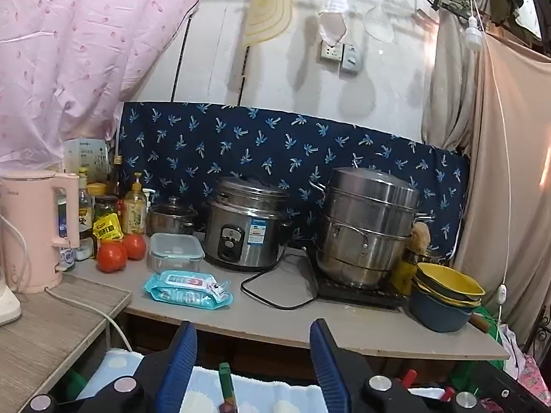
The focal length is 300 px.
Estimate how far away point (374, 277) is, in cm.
80.8
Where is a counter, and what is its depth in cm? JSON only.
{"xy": [300, 317], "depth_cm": 70.2}
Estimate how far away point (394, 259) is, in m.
0.798
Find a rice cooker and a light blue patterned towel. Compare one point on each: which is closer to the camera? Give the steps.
Rice cooker: at (246, 223), depth: about 85.1 cm
Light blue patterned towel: at (289, 408), depth: about 43.1 cm
Comparison: 43.1 < 85.1
Answer: light blue patterned towel
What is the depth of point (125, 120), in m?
1.067
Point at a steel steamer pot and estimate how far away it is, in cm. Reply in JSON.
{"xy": [368, 223], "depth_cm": 75.5}
